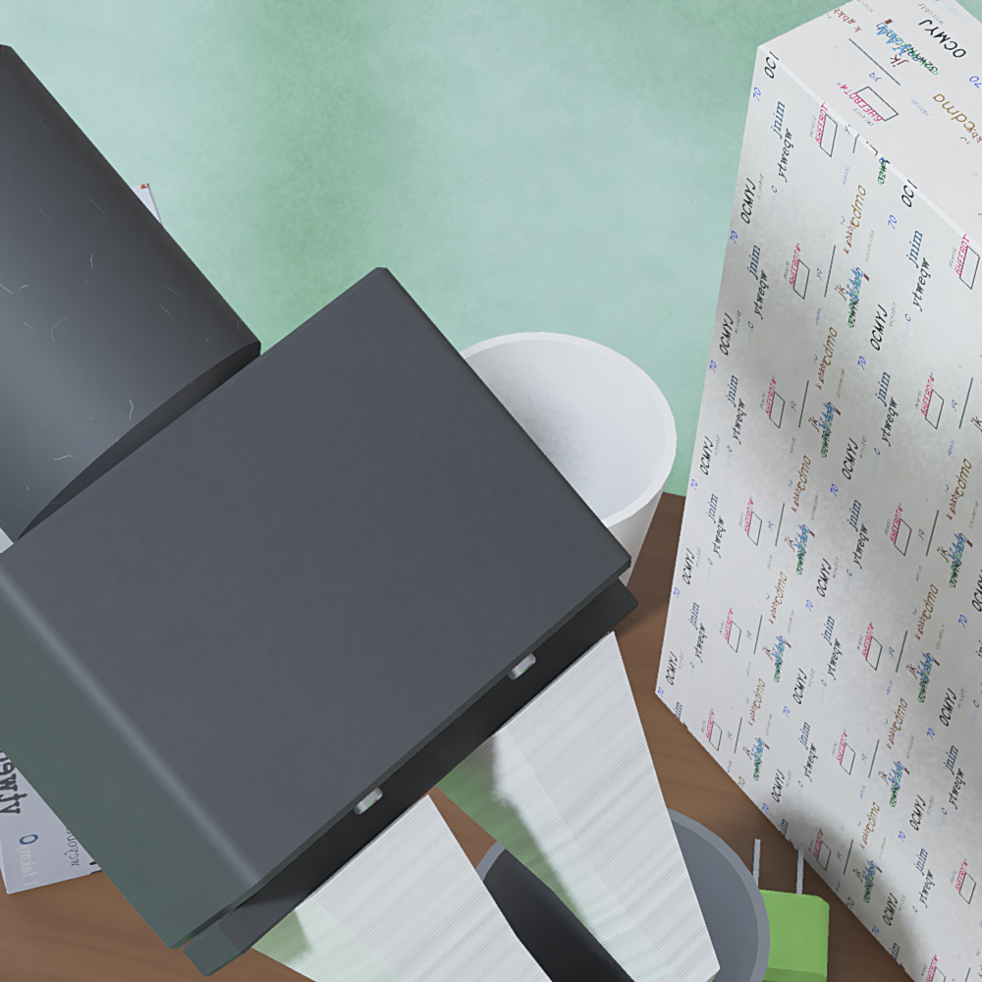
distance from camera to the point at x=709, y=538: 89.3 cm
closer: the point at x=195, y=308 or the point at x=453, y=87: the point at x=195, y=308
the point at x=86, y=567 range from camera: 46.7 cm
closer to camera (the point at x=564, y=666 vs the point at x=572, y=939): the point at x=564, y=666
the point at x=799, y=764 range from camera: 91.0 cm
